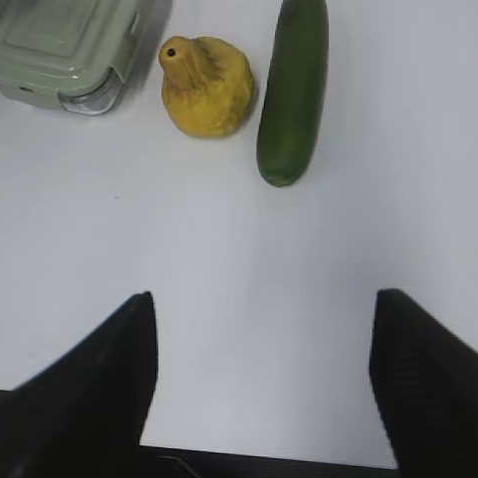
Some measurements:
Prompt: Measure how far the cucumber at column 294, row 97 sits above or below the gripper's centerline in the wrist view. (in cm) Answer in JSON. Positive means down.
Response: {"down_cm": -1.0}

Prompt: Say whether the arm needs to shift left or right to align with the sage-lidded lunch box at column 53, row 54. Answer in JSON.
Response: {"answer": "left"}

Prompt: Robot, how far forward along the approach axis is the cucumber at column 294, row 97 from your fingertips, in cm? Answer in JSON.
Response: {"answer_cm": 25.3}

